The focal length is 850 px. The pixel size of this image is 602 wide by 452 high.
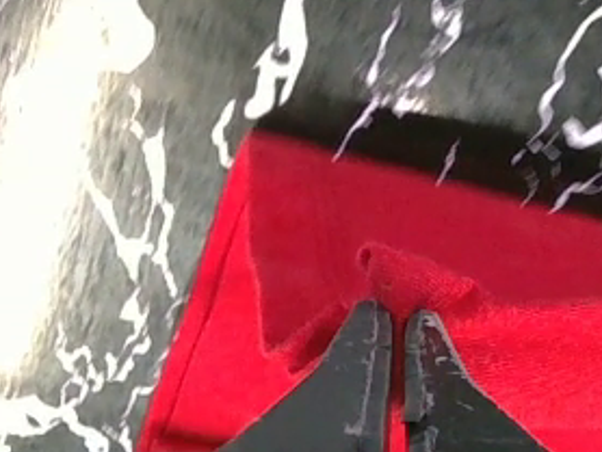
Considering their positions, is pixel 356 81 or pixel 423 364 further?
pixel 356 81

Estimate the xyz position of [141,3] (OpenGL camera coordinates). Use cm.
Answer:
(-4.8, 6.8, -26.7)

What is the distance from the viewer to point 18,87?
0.272 meters

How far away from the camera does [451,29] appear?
27.3 cm

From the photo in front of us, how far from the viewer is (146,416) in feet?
0.997

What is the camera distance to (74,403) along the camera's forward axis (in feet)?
0.990

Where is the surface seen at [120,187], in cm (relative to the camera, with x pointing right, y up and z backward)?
(-5.7, 1.3, -28.2)

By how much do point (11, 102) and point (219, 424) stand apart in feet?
0.416

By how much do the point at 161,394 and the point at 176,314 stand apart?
29 millimetres

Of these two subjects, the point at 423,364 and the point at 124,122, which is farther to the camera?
the point at 124,122

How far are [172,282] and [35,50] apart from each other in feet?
0.278

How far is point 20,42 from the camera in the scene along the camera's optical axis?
268 mm

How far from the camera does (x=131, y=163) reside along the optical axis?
0.918 ft

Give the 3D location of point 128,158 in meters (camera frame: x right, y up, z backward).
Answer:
(-0.054, 0.022, -0.279)

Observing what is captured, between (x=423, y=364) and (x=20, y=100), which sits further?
(x=20, y=100)

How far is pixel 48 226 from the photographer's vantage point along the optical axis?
28.4 centimetres

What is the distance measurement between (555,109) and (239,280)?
0.123 metres

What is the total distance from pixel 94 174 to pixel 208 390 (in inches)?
3.27

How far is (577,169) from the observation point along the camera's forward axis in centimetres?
28.8

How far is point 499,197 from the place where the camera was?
0.289 metres

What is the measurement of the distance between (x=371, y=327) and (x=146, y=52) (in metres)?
0.169
